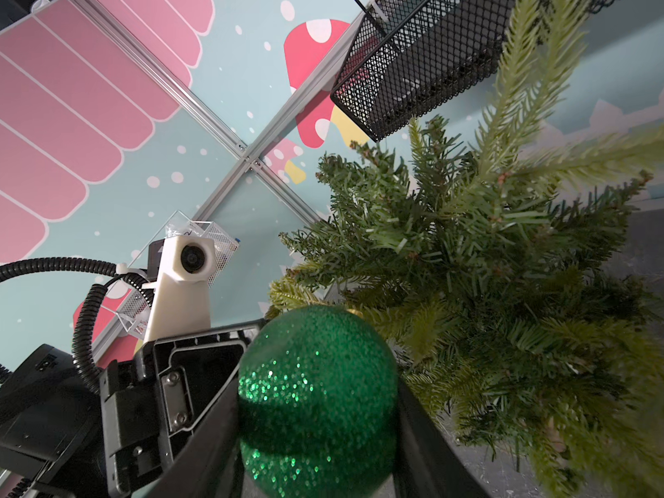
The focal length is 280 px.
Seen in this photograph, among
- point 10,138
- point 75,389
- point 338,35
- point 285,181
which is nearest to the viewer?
point 75,389

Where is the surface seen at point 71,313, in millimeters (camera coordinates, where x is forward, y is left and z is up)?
(557, 542, -125)

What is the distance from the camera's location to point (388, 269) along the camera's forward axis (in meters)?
0.17

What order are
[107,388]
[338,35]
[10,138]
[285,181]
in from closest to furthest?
1. [107,388]
2. [338,35]
3. [10,138]
4. [285,181]

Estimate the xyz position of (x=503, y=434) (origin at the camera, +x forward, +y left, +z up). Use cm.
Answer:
(17.8, -10.4, -10.6)

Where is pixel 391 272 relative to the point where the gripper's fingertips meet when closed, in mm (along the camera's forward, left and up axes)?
(76, -35, 36)

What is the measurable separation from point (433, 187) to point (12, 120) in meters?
0.82

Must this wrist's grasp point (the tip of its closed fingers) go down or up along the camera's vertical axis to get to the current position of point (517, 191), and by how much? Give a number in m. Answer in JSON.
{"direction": "up", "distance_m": 0.075}

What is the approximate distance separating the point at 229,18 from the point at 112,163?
1.321 ft

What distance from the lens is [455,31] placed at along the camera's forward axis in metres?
0.22

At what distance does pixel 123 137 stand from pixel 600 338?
33.75 inches

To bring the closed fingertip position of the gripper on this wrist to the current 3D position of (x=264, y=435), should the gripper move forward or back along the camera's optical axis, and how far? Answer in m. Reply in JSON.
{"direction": "back", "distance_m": 0.018}

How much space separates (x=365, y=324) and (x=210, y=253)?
160mm

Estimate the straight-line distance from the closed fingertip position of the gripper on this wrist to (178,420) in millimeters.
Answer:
106

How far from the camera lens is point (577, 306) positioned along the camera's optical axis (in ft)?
0.58

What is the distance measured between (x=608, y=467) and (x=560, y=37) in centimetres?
18.0

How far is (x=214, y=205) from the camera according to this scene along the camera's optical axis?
0.73 meters

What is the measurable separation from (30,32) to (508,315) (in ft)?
3.17

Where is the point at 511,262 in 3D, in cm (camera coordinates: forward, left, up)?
(14.6, -9.1, -0.6)

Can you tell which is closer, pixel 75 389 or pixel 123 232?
pixel 75 389

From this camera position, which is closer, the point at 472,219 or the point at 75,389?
the point at 472,219

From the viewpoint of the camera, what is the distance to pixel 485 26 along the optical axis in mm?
213

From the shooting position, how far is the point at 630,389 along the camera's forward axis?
144 mm

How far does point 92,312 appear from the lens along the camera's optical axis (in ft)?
0.61

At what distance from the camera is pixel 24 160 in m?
0.54

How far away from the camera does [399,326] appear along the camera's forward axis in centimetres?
16.2

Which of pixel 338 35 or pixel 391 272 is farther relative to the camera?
pixel 338 35
